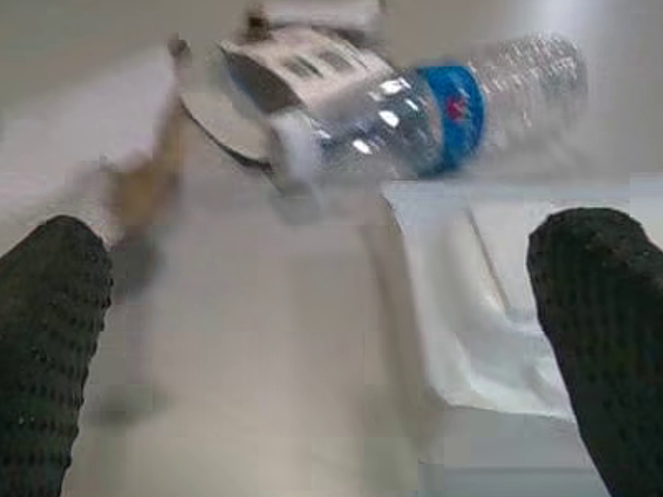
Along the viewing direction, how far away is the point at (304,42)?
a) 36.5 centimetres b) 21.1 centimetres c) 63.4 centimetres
a)
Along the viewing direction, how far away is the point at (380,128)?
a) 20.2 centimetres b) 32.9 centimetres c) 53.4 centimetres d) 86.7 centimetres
b)
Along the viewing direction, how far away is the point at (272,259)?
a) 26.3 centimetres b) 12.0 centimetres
a)
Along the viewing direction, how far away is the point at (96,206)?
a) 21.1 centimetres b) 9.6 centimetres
a)
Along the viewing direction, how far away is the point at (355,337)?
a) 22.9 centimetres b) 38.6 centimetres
a)
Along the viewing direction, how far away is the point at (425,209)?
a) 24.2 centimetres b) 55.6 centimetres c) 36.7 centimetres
a)
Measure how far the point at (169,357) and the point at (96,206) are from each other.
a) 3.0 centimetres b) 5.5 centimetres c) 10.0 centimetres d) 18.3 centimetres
b)
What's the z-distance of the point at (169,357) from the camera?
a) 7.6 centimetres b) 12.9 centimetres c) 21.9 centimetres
c)
